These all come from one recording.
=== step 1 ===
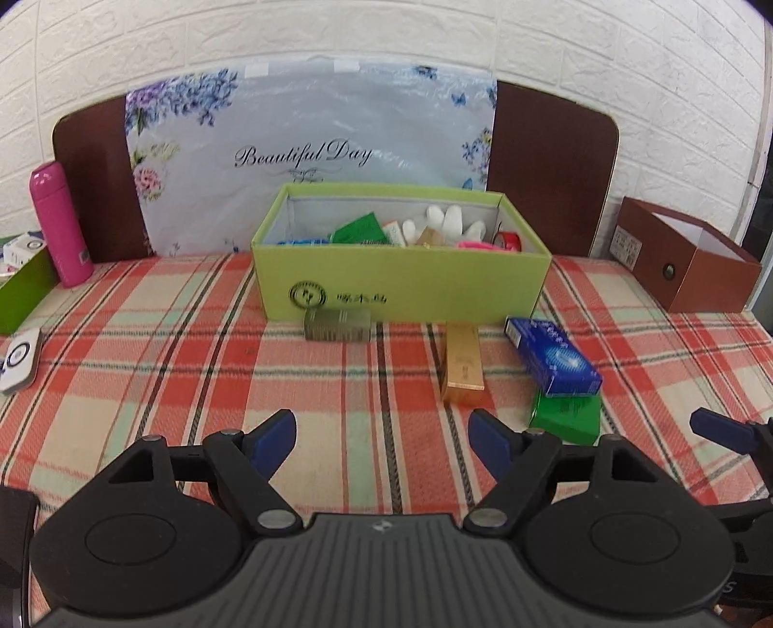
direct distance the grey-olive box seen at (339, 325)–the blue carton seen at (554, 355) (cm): 19
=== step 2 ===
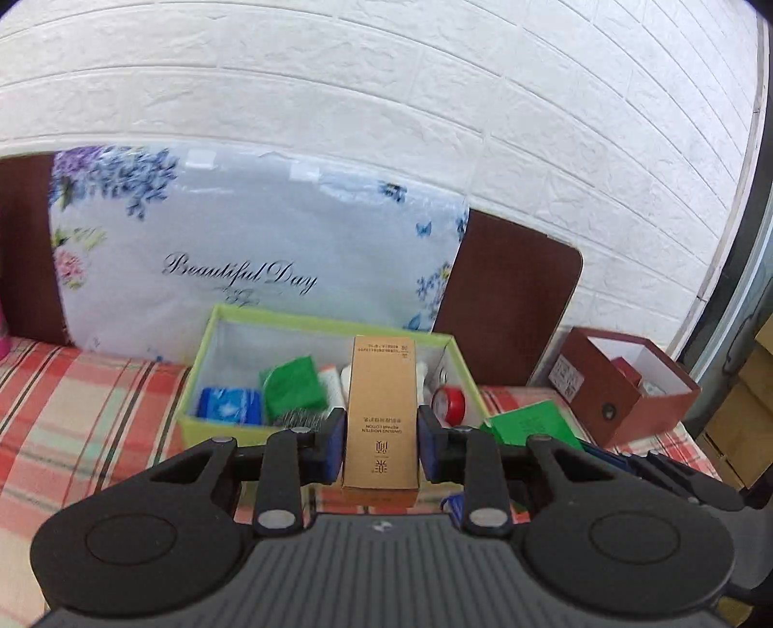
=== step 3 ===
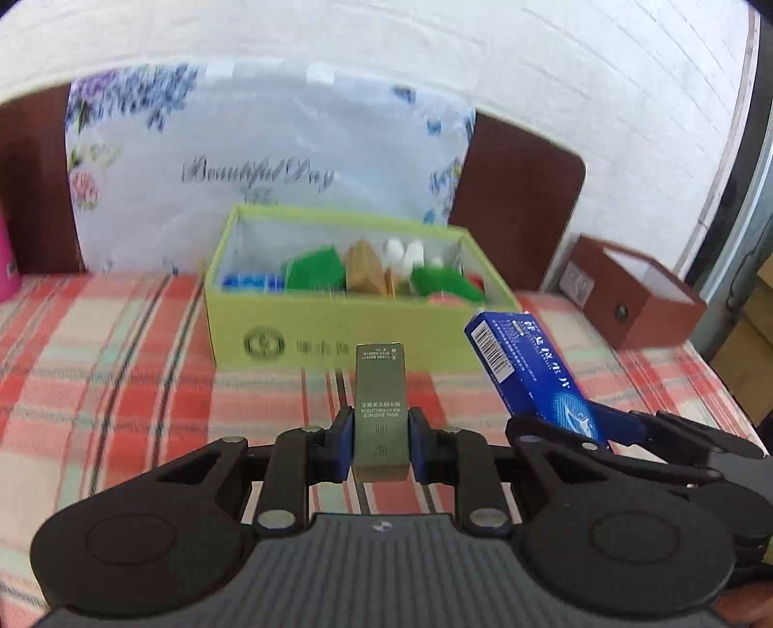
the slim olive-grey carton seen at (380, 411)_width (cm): 2
